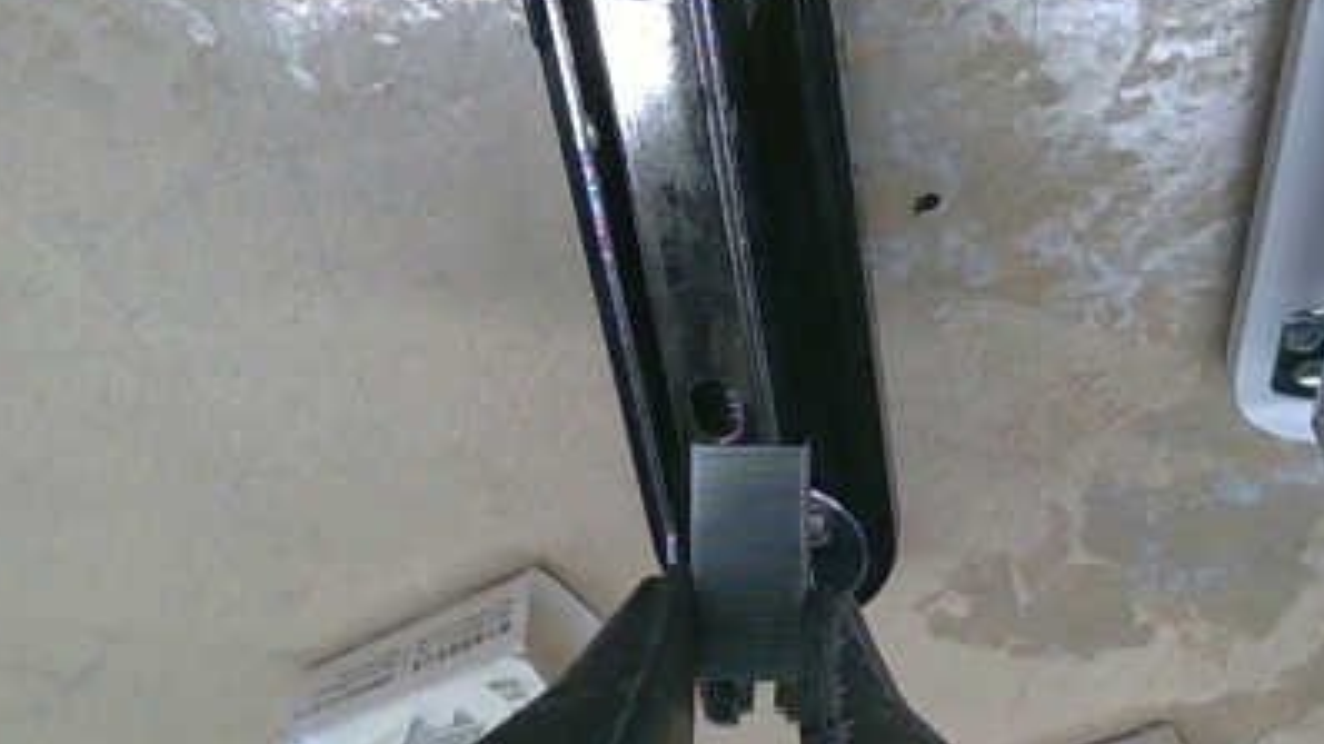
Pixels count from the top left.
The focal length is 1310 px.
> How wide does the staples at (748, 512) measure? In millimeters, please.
13 mm
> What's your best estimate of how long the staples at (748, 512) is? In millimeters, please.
27 mm
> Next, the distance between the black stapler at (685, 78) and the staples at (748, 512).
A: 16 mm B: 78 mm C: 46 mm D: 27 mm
C: 46 mm
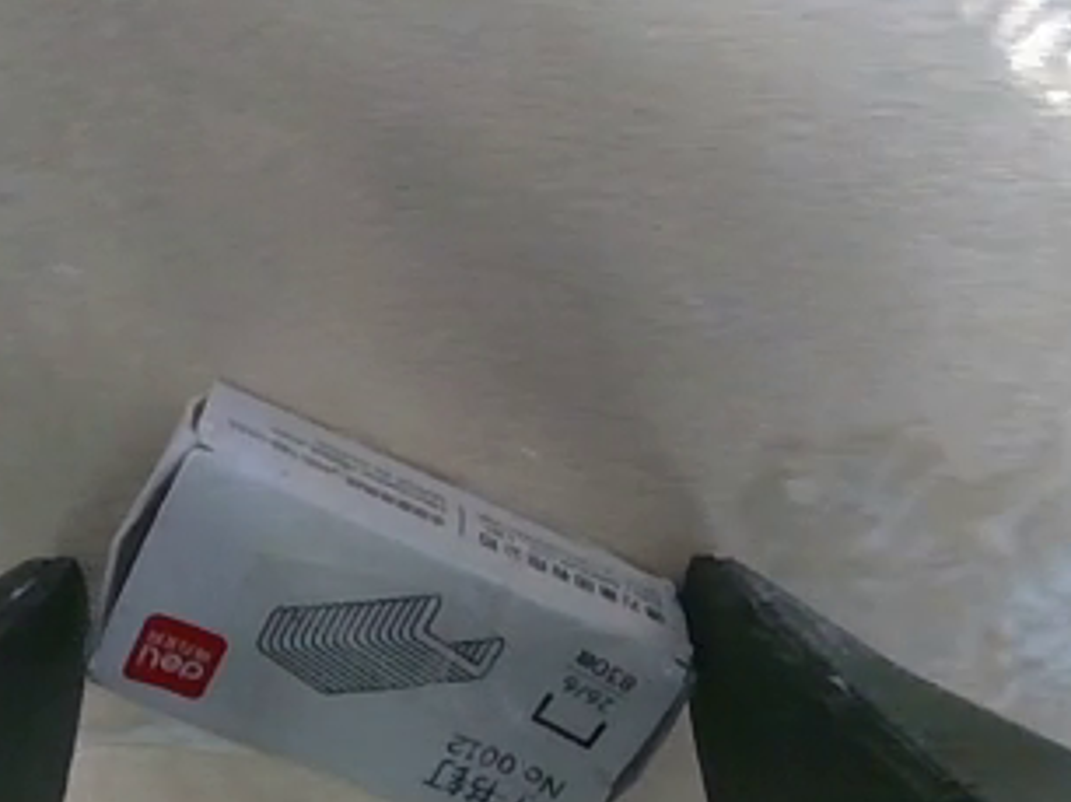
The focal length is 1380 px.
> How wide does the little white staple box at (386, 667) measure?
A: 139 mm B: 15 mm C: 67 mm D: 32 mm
D: 32 mm
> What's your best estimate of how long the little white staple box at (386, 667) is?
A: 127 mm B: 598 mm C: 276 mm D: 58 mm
D: 58 mm
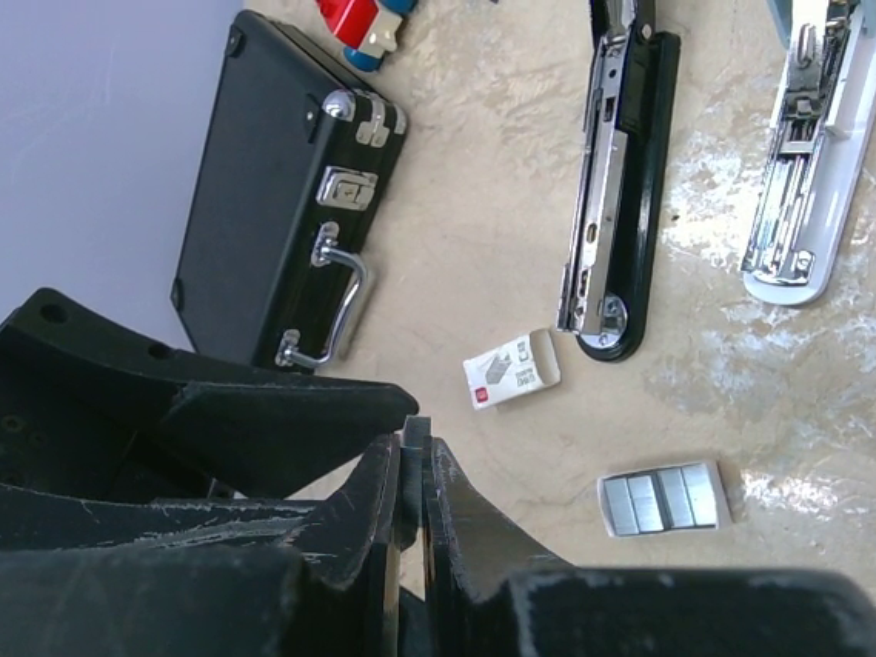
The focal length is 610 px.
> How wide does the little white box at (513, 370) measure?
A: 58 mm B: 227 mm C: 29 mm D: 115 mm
C: 29 mm
